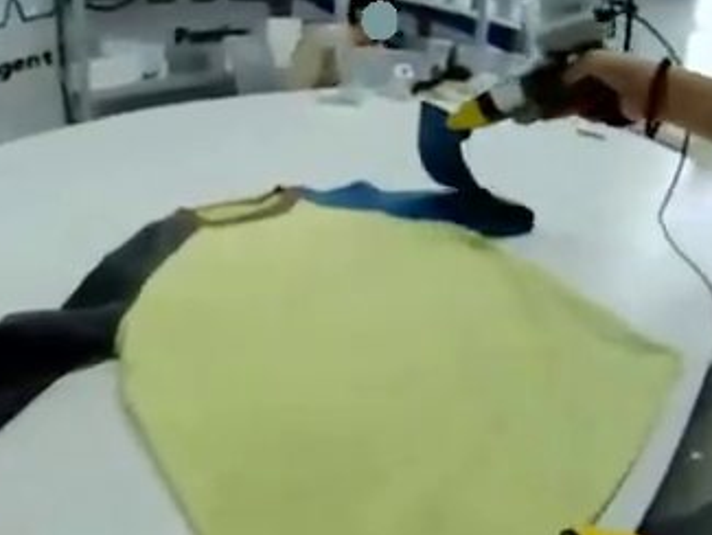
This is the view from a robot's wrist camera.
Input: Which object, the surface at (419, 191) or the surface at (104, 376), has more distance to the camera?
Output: the surface at (419, 191)
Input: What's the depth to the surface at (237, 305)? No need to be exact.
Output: 320 millimeters
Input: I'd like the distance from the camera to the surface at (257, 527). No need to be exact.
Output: 180 millimeters
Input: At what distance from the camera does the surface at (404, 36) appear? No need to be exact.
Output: 3569 millimeters
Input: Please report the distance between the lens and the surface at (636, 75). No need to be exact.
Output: 320 millimeters
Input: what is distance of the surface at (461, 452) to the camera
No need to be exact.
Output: 230 millimeters
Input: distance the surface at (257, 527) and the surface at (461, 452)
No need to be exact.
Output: 113 millimeters
